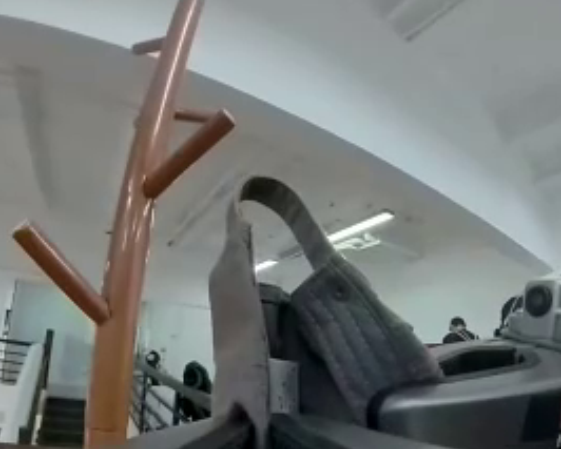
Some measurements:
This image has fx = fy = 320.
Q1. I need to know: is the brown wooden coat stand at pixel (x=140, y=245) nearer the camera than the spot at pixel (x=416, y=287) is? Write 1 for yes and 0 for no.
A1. 1

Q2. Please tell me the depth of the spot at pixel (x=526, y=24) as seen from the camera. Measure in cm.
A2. 183.9 cm

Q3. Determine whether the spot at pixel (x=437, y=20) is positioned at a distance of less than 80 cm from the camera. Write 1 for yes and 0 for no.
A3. 0

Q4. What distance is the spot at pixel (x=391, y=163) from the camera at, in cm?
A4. 143.1 cm

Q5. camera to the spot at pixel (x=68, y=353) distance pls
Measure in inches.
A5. 226.0 in

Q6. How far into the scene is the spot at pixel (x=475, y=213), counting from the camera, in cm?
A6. 185.2 cm

